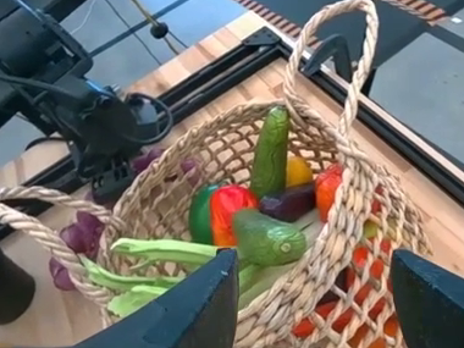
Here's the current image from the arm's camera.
**Question:** How far would the fingers have to move in a straight line to touch the basket at pixel (298, 279)?
(A) 23 centimetres
(B) 17 centimetres
(C) 12 centimetres
**Answer:** (B) 17 centimetres

